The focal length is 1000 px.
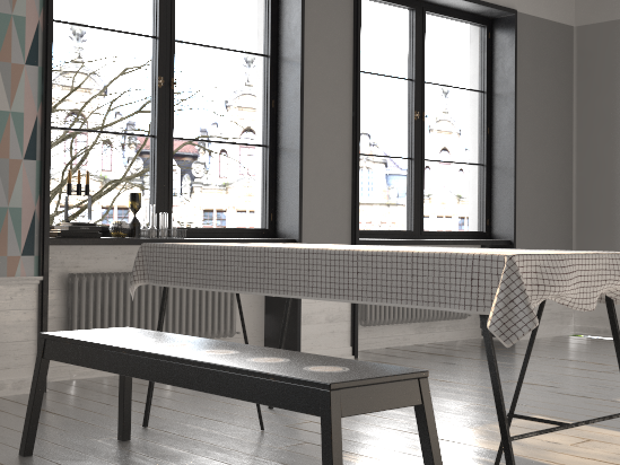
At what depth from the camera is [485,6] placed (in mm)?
7641

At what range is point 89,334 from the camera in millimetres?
3636

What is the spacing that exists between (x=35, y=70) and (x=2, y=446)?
210cm

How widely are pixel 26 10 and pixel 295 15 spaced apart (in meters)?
1.90

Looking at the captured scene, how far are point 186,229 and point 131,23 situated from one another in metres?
37.4

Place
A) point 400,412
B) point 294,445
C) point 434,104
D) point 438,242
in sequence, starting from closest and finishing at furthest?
point 294,445
point 400,412
point 438,242
point 434,104

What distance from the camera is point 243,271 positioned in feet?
12.2

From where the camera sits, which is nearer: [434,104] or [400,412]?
[400,412]

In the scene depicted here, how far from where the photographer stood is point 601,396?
526 cm

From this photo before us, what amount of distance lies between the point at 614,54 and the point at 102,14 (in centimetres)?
3514

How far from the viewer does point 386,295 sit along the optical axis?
3192 millimetres

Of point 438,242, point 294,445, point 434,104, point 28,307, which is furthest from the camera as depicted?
point 434,104

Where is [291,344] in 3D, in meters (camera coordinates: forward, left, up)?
(6.37, 0.12, -0.71)

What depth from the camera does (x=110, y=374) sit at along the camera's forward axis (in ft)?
18.8

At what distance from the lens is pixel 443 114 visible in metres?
55.9

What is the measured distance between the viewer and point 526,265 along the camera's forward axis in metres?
2.91

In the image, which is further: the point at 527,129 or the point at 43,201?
the point at 527,129

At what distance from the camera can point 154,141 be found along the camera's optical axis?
19.3ft

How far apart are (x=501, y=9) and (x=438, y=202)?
1897 inches

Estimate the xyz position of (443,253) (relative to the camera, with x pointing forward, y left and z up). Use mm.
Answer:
(3028, -401, -62)

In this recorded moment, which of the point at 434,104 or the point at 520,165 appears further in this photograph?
the point at 434,104

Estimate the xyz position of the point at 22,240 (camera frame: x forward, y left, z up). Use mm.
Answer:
(5064, 1469, -43)

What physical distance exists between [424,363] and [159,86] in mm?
2430
